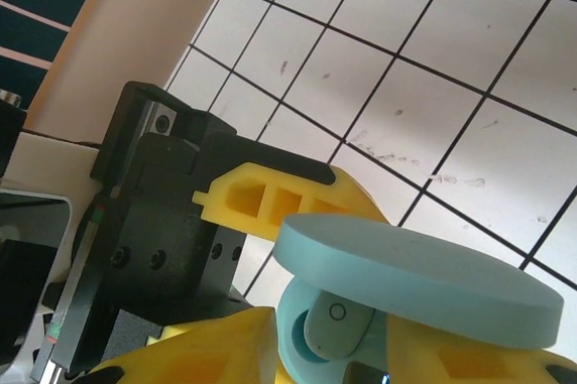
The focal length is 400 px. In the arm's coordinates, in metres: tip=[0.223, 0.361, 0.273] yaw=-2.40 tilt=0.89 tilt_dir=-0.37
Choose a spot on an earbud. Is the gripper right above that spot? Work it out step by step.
Earbud: at (337, 321)
Going straight down, the gripper lands at: (335, 325)
Offset right in the image ≈ 0.000 m
Offset up in the image ≈ 0.001 m
Image right, in the arm's axes = (cos(yaw), sin(yaw)) = (cos(-2.40), sin(-2.40)) = (-0.737, -0.675)
Image up, in the arm's axes = (-sin(yaw), cos(yaw)) = (0.675, -0.737)
Move = offset right · image right + offset up · image up = 0.000 · (-0.737, -0.675) + 0.001 · (0.675, -0.737) = (0.001, -0.001) m
New position = tip + move = (0.223, 0.361) + (0.001, -0.001) = (0.224, 0.360) m
Distance to move = √(0.001² + (-0.001)²) = 0.001 m
Lined up (within 0.02 m)? 0.001 < 0.02, so yes
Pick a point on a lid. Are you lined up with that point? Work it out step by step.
Lid: at (414, 275)
Going straight down, the gripper lands at: (335, 325)
Offset right in the image ≈ 0.027 m
Offset up in the image ≈ 0.009 m
Image right, in the arm's axes = (cos(yaw), sin(yaw)) = (cos(-2.40), sin(-2.40)) = (-0.737, -0.675)
Image up, in the arm's axes = (-sin(yaw), cos(yaw)) = (0.675, -0.737)
Move = offset right · image right + offset up · image up = 0.027 · (-0.737, -0.675) + 0.009 · (0.675, -0.737) = (-0.014, -0.025) m
New position = tip + move = (0.223, 0.361) + (-0.014, -0.025) = (0.209, 0.336) m
Distance to move = √((-0.014)² + (-0.025)²) = 0.029 m
Lined up (within 0.02 m)? 0.029 ≥ 0.02, so no
